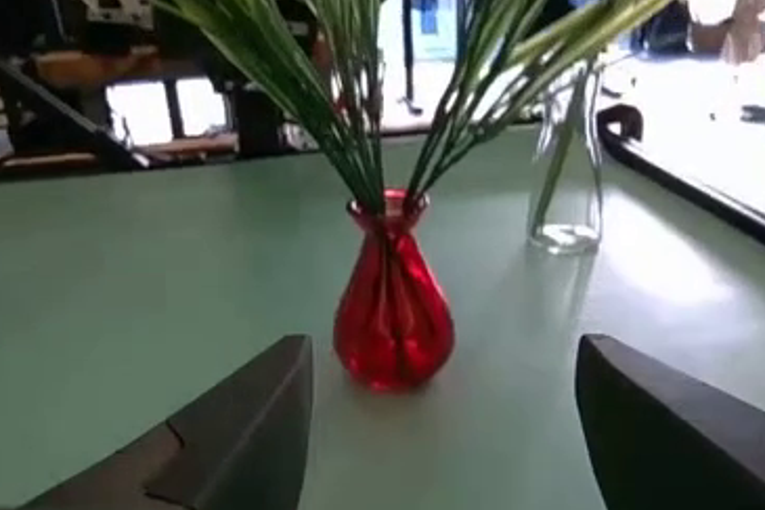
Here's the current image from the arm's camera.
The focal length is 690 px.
What is the fingertip distance to the red vase, in m? Leave out the unit.
0.251
